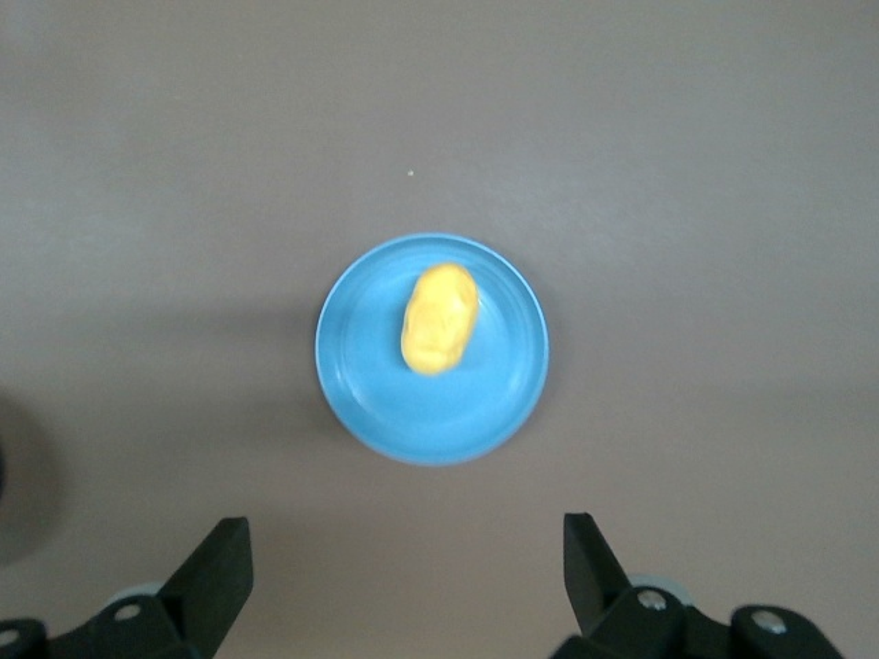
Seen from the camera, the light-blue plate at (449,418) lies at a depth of 46.8 cm.
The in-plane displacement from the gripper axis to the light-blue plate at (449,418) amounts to 2.0 cm to the right and 5.1 cm down.
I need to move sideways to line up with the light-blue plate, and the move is 2.0 cm to the right.
